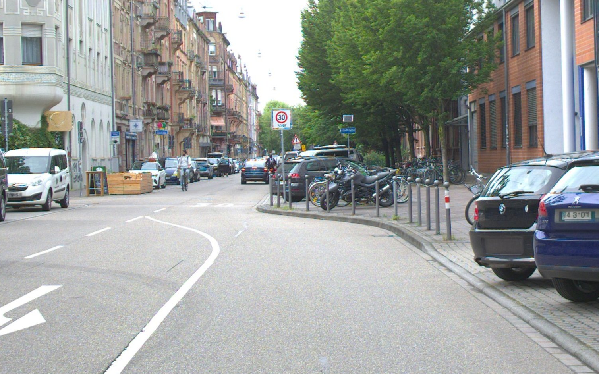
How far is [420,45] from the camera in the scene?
50.9 m

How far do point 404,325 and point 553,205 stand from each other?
175 centimetres

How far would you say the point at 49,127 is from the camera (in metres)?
58.1

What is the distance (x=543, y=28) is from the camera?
52.8 m

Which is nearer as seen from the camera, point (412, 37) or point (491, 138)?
point (412, 37)

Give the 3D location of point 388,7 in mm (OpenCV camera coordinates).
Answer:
(3351, -6713, 51204)

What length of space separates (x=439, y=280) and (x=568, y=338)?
5642 mm

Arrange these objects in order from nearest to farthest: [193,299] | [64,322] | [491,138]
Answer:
[64,322] → [193,299] → [491,138]

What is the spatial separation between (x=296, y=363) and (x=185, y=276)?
736 centimetres

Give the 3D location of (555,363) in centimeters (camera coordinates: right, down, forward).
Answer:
(183, 126, 975)

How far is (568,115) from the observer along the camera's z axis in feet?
164

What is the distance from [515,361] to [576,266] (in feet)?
7.61

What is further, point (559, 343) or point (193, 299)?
point (193, 299)

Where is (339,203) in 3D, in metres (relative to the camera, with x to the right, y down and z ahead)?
(1.01, 0.43, 34.43)

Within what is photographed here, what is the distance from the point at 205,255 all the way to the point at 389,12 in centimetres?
3085

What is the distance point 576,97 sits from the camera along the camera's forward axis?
46411 mm

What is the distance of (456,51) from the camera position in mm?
51005

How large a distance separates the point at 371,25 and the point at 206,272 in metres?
34.8

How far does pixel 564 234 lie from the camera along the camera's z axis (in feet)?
39.9

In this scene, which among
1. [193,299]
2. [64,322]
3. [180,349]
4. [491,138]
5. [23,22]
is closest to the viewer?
[180,349]

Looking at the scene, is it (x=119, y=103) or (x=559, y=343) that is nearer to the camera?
(x=559, y=343)

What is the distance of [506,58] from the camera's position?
167 ft

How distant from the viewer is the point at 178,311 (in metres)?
13.1
